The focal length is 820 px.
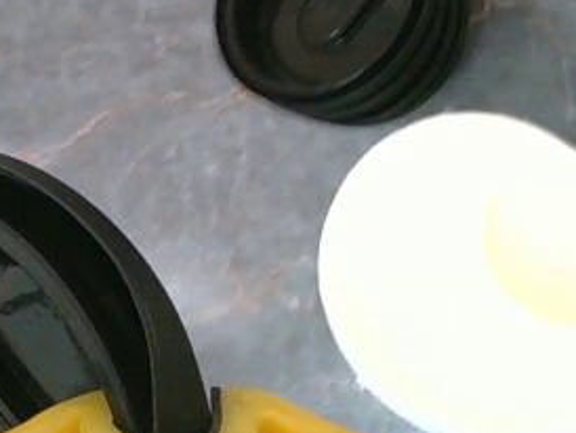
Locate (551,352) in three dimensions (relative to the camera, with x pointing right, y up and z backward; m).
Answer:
(0.085, -0.043, -0.288)

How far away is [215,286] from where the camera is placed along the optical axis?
415 millimetres

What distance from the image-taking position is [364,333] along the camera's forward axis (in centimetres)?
25.5

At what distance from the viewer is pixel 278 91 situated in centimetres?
30.8

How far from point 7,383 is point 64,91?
14.69 inches

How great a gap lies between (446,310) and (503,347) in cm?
2.1

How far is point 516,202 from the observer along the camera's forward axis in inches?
12.99

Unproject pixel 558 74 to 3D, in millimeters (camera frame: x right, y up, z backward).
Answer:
(101, 54, -319)

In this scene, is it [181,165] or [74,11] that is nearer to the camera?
[181,165]

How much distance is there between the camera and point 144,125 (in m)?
0.43

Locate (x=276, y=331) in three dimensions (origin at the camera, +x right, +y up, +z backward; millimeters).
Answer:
(-7, -53, -398)

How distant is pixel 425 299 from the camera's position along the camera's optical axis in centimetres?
28.0

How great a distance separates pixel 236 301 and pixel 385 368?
6.57 inches

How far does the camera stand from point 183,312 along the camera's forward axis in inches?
16.83

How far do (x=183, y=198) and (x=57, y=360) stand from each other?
31.2 cm

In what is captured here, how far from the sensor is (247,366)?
16.08 inches

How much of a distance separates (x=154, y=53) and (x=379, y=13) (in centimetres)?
15.4

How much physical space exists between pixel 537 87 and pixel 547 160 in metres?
0.11

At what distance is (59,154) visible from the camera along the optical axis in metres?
0.47

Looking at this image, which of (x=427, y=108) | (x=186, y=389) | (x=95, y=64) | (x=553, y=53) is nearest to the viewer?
(x=186, y=389)

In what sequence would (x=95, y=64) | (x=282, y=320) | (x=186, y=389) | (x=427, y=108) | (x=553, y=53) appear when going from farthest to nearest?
(x=95, y=64)
(x=282, y=320)
(x=427, y=108)
(x=553, y=53)
(x=186, y=389)

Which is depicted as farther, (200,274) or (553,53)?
(200,274)
